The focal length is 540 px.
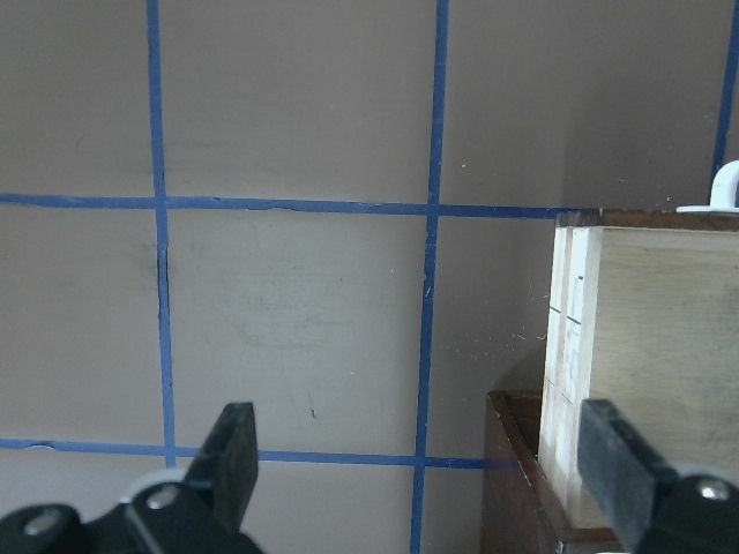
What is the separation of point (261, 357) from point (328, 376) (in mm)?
64

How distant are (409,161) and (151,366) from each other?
0.302m

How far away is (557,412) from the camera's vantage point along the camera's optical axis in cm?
35.0

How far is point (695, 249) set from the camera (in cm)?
35.2

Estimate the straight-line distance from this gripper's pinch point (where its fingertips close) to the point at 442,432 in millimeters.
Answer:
366

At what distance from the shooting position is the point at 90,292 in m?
0.491

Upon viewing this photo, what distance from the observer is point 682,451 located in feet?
1.206

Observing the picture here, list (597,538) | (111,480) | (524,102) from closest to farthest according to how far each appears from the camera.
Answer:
(597,538)
(524,102)
(111,480)

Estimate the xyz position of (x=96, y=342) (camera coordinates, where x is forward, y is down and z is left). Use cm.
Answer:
(49.9, 6.2, 26.1)

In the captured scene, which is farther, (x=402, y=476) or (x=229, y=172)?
(x=402, y=476)

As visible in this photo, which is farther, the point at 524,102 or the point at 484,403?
the point at 484,403

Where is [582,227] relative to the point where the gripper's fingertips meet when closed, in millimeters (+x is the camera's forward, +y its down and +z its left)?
(154, -66, -107)

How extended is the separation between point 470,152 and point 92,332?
378 mm

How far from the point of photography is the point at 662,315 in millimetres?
359

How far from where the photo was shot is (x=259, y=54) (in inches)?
17.76

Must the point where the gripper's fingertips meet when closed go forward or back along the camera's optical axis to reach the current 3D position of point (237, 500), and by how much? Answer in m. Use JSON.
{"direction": "back", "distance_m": 0.035}

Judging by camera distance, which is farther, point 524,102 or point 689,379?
point 524,102

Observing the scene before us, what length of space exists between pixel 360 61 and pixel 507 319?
25.6cm

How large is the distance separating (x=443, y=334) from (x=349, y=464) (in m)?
0.156

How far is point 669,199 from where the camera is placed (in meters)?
0.464

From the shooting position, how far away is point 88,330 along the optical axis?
0.497 meters

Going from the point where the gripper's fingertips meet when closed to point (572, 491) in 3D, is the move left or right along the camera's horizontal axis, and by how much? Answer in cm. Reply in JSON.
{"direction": "right", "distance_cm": 10.6}

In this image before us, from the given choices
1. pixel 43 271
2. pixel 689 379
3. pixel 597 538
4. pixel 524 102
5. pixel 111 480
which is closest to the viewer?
pixel 597 538

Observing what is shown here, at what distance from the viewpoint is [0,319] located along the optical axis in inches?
19.57

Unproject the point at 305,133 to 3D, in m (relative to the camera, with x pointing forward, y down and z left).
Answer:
(0.461, -0.122, 0.063)

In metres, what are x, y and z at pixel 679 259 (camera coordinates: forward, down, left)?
(0.356, -0.011, -0.199)

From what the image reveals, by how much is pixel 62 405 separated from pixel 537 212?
474mm
